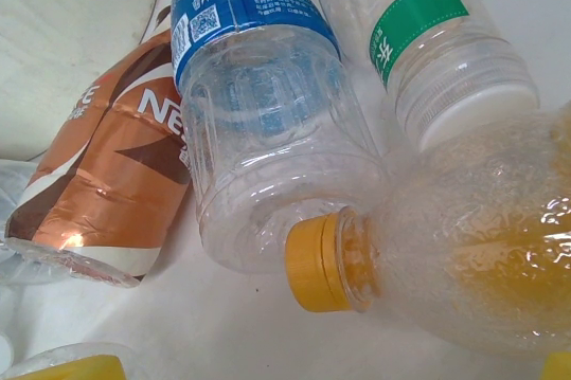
Prompt: Suppose the yellow cap seen at (316, 282) gets carried past the blue label seen at (219, 1) to its far side. Would it go left or right across the image?
Response: Left

Prompt: If x-coordinates increased from the right edge toward the left edge, would the yellow cap seen at (316, 282) have a lower x-coordinate than the blue label seen at (219, 1)?
Response: Yes

